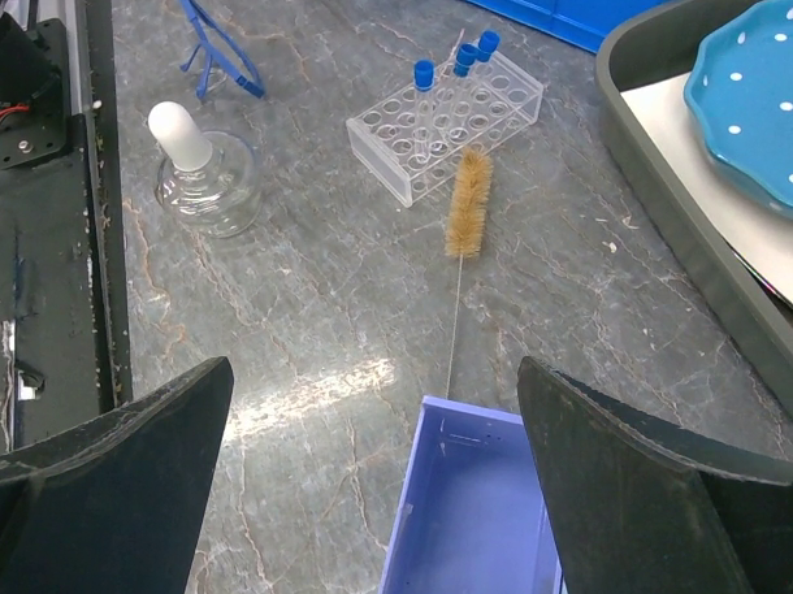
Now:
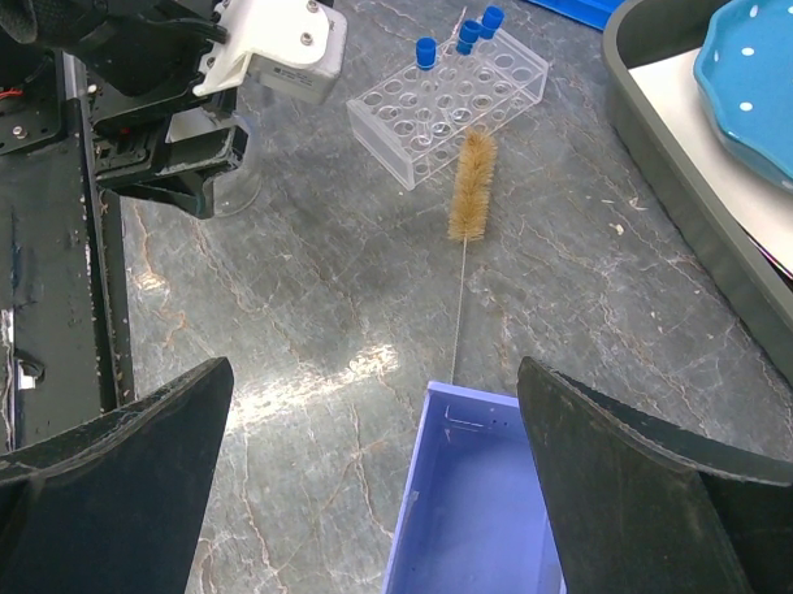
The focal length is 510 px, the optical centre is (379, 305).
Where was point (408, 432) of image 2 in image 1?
[404, 445]
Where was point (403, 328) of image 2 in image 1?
[400, 342]
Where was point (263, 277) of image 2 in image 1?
[262, 291]
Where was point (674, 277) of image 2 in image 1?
[665, 295]
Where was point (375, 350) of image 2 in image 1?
[371, 364]
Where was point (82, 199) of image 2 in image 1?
[85, 212]
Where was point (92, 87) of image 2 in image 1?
[98, 103]
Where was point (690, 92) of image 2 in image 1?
[681, 115]
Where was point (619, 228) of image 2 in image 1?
[612, 246]
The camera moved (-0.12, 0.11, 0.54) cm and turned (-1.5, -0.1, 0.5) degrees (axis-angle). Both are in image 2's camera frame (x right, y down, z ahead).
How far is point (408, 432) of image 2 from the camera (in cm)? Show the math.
Match in image 1: (404, 445)
Lens distortion: small
Without the rotation = (404, 445) rotated by (1.5, 0.1, -0.5) degrees = (406, 431)
Disparity in x = 406 − 408 = -2 px, too small to triangulate
Depth by eye ≈ 31.0 cm
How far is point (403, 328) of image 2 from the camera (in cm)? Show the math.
Match in image 1: (400, 342)
Lens distortion: small
Without the rotation = (400, 342) rotated by (1.5, 0.1, -0.5) degrees = (401, 328)
Disparity in x = 401 − 403 = -2 px, too small to triangulate
Depth by eye ≈ 33.7 cm
